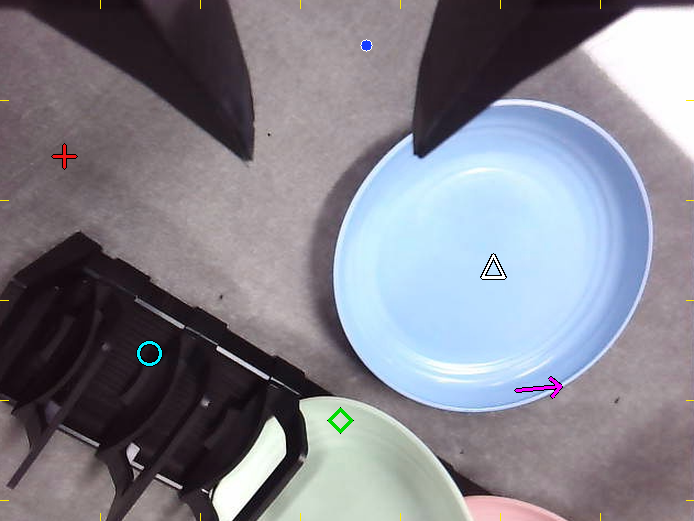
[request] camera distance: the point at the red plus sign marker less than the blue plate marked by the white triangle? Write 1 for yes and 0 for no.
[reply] 1
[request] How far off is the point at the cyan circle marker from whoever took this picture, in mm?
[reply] 313mm or so.
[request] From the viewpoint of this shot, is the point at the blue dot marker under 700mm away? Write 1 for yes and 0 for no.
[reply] 1
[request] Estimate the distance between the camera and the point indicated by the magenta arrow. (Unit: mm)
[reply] Estimated at 333mm.
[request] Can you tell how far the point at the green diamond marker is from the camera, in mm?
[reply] Around 309mm.
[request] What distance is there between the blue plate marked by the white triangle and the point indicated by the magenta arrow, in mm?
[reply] Approximately 92mm.
